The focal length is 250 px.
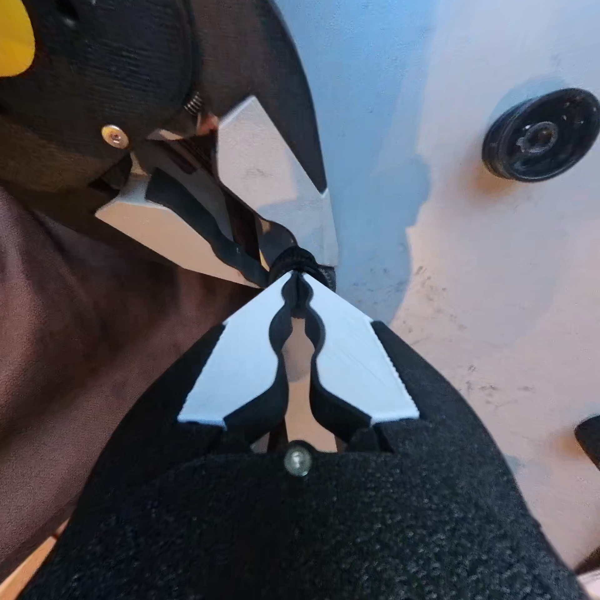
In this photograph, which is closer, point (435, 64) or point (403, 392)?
point (403, 392)

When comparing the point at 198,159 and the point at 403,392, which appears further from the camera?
the point at 198,159

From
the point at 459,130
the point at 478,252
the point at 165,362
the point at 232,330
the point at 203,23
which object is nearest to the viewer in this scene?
the point at 203,23

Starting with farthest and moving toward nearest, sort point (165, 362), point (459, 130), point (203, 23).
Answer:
point (165, 362) → point (459, 130) → point (203, 23)

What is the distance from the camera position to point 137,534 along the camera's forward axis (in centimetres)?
4.2

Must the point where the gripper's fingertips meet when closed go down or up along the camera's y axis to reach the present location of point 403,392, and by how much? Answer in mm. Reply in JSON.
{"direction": "down", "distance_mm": 40}

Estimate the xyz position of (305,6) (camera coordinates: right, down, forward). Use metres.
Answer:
(0.002, -0.126, 0.108)

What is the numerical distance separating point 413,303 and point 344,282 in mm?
46

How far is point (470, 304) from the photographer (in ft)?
0.514

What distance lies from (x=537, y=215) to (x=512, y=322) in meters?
0.065

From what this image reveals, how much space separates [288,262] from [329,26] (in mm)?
106

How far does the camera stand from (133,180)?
0.092 meters

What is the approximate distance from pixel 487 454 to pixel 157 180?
0.129 meters

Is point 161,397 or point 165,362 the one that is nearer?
point 161,397

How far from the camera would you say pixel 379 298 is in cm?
16.8

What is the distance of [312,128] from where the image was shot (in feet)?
0.248

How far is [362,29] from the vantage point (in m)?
0.108

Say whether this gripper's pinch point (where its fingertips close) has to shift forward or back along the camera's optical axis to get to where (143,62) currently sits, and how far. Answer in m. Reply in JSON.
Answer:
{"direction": "back", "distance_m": 0.098}

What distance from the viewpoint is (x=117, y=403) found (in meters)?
0.165

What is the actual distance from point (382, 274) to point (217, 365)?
119mm

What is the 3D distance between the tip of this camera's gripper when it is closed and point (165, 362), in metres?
0.121

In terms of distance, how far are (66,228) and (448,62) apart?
0.699 ft

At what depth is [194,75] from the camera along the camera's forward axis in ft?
0.201

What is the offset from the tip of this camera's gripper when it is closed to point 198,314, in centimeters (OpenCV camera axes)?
(-7.9, 2.5, 4.4)

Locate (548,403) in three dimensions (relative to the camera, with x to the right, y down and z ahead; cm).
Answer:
(17.6, 7.4, 17.8)

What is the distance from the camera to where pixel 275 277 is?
0.485 feet

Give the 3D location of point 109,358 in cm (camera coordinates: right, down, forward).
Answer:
(-12.0, 3.7, 15.9)
